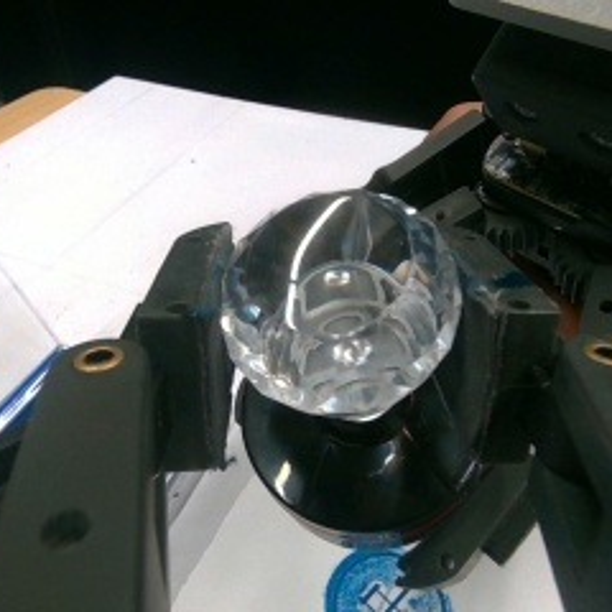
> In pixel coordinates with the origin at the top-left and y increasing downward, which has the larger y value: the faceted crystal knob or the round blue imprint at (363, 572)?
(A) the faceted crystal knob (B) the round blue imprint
B
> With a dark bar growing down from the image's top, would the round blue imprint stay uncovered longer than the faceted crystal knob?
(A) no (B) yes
B
